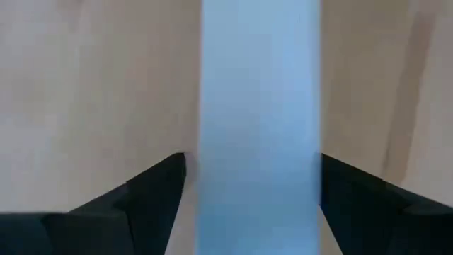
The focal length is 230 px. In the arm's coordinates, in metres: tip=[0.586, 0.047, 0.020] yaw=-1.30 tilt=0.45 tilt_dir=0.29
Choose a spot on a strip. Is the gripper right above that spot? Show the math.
Strip: pixel (258, 112)
Spot straight below the gripper: (246, 167)
Gap right in the image ≈ 0.004 m
Gap up in the image ≈ 0.024 m
Image right, in the arm's axes = (cos(yaw), sin(yaw)) = (cos(-1.30), sin(-1.30)) = (0.267, -0.964)
Image up, in the arm's axes = (-sin(yaw), cos(yaw)) = (0.964, 0.267)
Move = gap right · image right + gap up · image up = 0.004 · (0.267, -0.964) + 0.024 · (0.964, 0.267) = (0.024, 0.003) m
Target = tip + move = (0.586, 0.047) + (0.024, 0.003) = (0.610, 0.050) m
Length of the move = √(0.024² + 0.003²) = 0.024 m
Lined up (within 0.02 m)? 0.024 ≥ 0.02, so no
